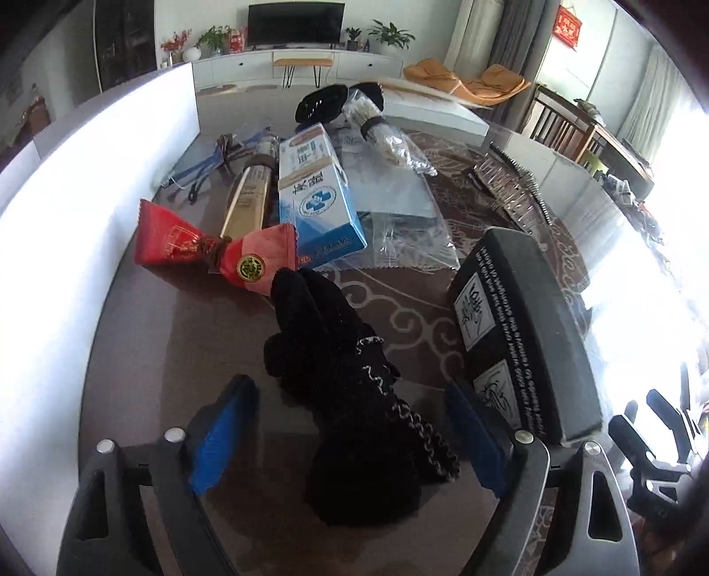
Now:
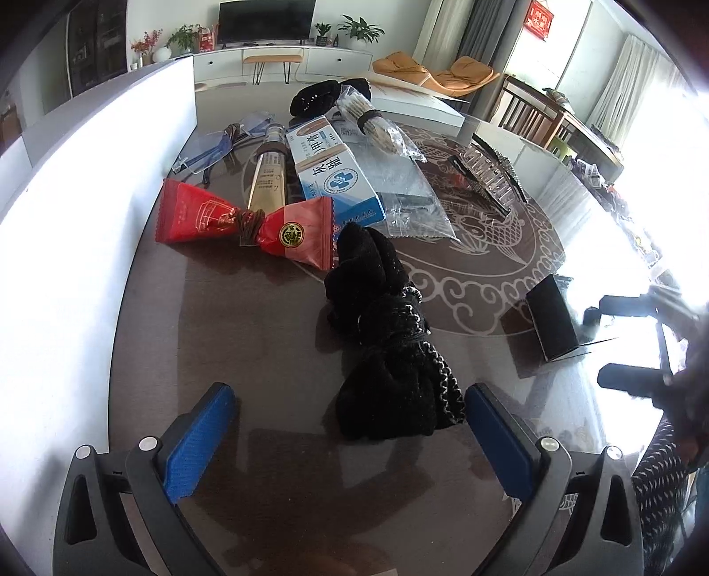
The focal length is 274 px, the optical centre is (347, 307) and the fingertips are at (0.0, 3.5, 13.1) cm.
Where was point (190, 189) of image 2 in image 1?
[162, 211]
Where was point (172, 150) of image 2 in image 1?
[165, 162]
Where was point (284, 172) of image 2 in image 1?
[268, 188]
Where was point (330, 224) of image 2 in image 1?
[294, 256]
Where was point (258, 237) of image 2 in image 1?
[220, 267]
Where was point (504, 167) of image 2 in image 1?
[525, 182]
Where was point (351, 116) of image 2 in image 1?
[356, 123]
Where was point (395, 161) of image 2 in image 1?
[398, 174]
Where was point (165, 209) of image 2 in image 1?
[141, 229]
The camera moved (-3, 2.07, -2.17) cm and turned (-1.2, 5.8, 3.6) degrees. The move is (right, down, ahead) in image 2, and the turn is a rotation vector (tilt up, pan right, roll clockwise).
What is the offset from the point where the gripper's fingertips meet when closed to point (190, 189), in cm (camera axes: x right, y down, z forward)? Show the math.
In image 1: (162, 211)
Lens distortion: too large to triangulate
Estimated depth: about 13.7 cm
Right of the camera: about -9.7 cm
Down from the camera: about -7.3 cm
Offset = (right, down, depth) - fingertips = (-9.7, -7.3, 13.7) - (0.0, 3.5, 13.1) = (-9.7, -10.8, 0.6) cm
Between the fingers? no
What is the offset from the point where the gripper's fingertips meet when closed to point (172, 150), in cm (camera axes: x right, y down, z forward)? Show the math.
In image 1: (165, 162)
Lens distortion: too large to triangulate
Estimated depth: about 19.0 cm
Right of the camera: about -16.8 cm
Down from the camera: about -15.1 cm
Offset = (right, down, depth) - fingertips = (-16.8, -15.1, 19.0) - (0.0, 3.5, 13.1) = (-16.8, -18.6, 5.9) cm
Between the fingers? no
